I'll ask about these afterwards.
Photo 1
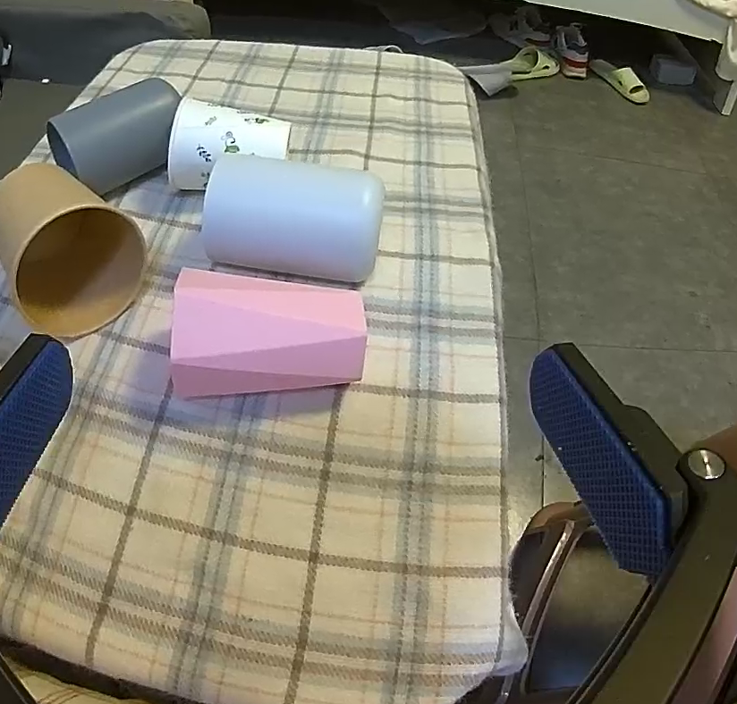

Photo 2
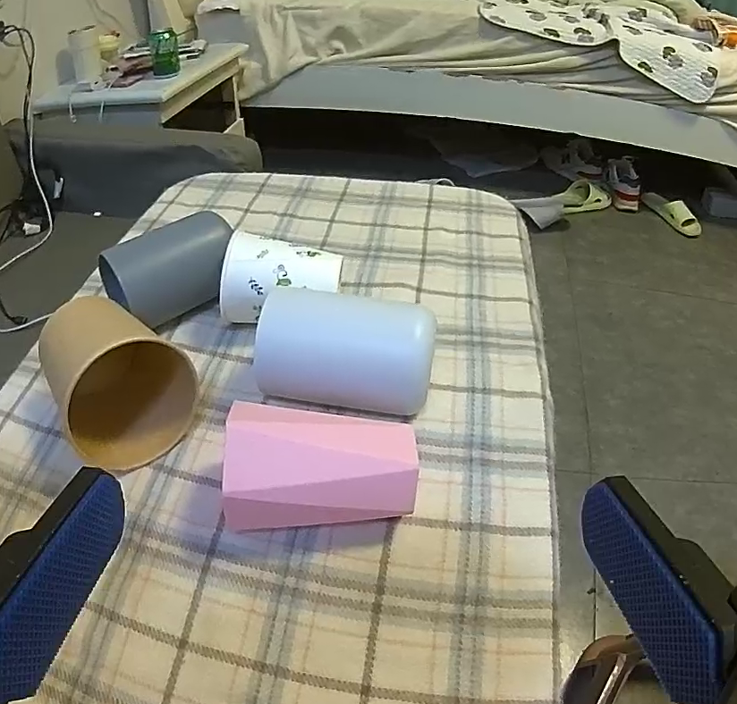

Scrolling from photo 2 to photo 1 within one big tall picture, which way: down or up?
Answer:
down
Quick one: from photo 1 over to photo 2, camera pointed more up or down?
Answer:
up
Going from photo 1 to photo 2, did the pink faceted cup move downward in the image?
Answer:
yes
